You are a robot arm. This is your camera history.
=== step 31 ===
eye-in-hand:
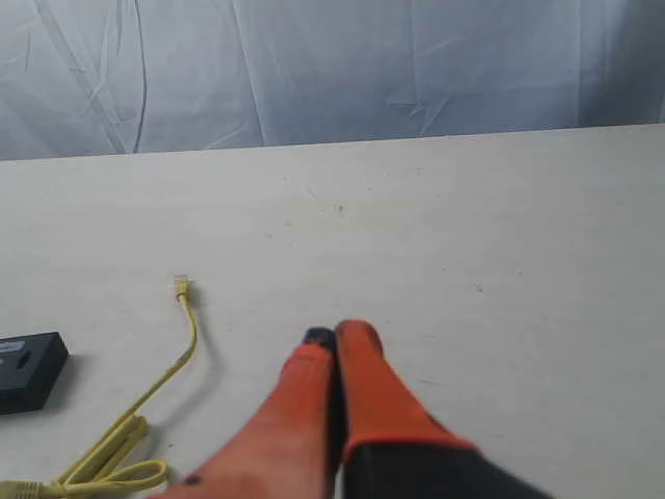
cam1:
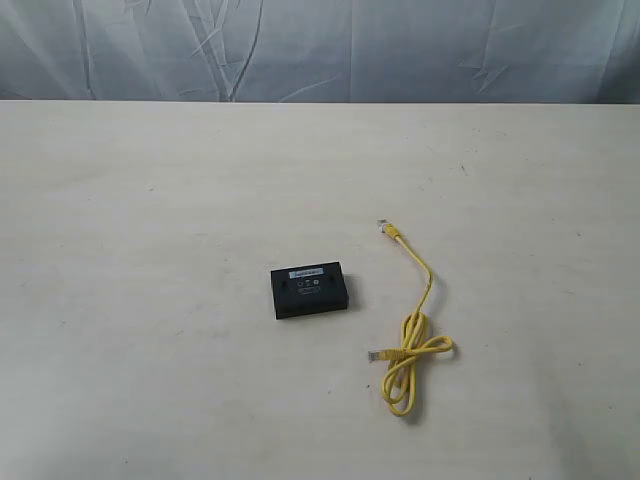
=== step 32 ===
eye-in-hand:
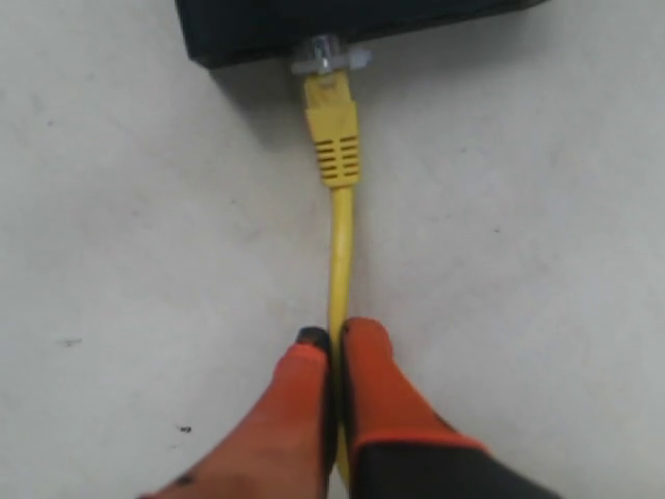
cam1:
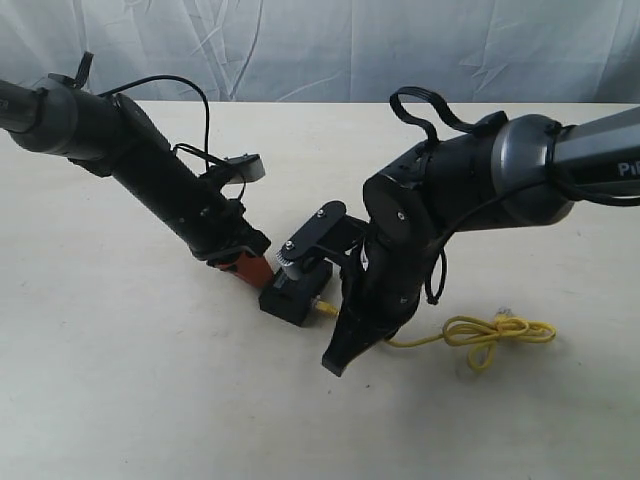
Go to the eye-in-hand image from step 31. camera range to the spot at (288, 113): 775 mm
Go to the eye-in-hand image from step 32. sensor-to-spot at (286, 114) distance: 132 mm
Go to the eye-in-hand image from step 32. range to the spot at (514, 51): 133 mm
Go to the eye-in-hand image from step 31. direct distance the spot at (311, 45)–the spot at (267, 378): 511 mm
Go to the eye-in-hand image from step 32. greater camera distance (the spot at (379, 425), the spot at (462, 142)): The spot at (462, 142)
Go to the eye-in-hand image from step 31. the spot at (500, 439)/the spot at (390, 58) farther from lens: The spot at (390, 58)
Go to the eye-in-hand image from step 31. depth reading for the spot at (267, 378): 347 mm
